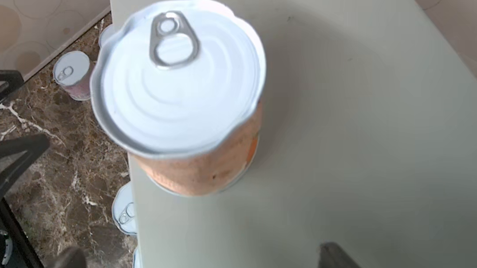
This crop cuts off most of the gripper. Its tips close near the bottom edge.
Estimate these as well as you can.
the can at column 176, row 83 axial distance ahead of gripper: 4.7 cm
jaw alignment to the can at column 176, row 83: 0.8 cm left; 3.6 cm up
